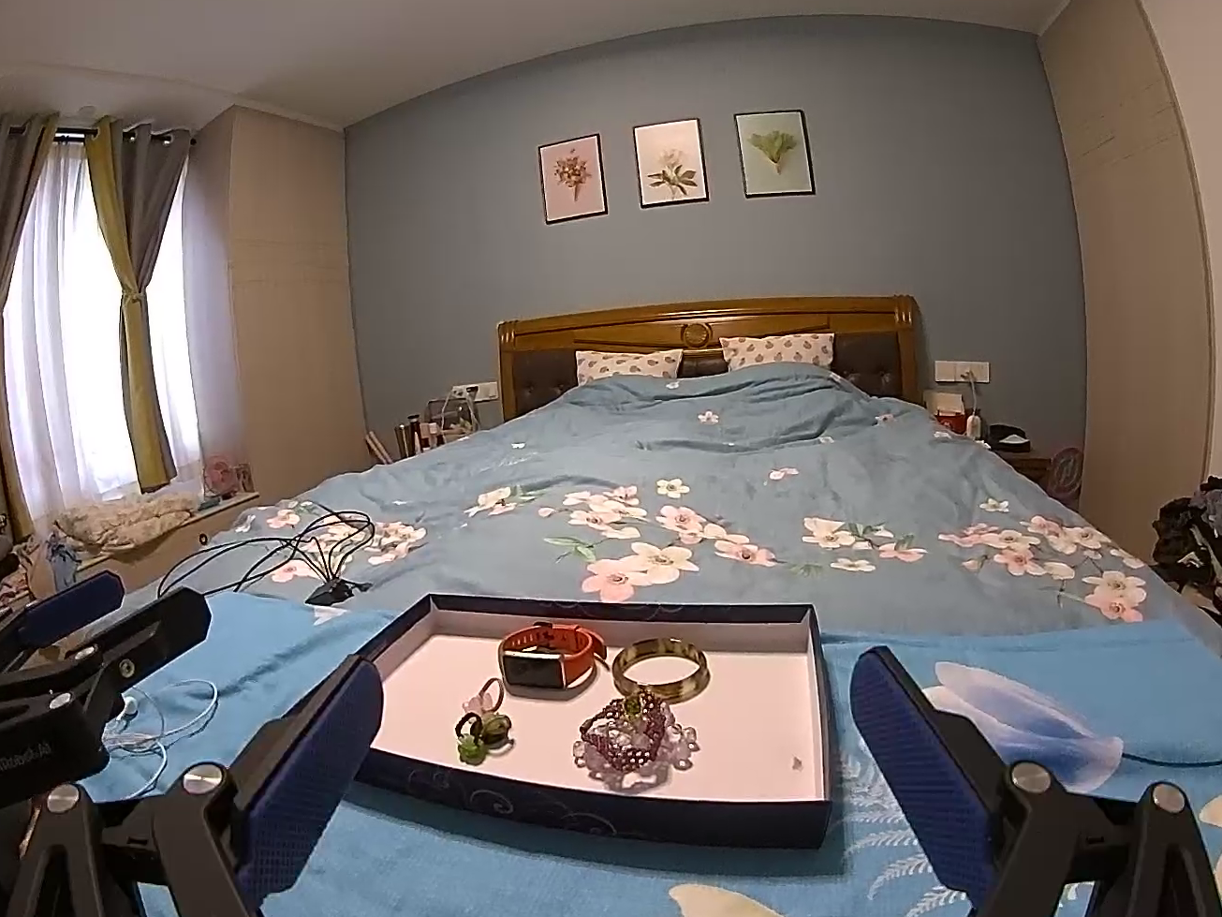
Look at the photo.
- Is the red smartwatch narrow enough to fit between fingers that open to 100 mm? Return JSON.
- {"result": true}
- If the shallow dark blue box @ (573, 817) were slid to the red smartwatch, which way would it move in the image, down or up? Return JSON.
- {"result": "up"}
- camera-relative depth of the shallow dark blue box @ (573, 817) versus the red smartwatch: farther or closer? Return JSON.
- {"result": "closer"}
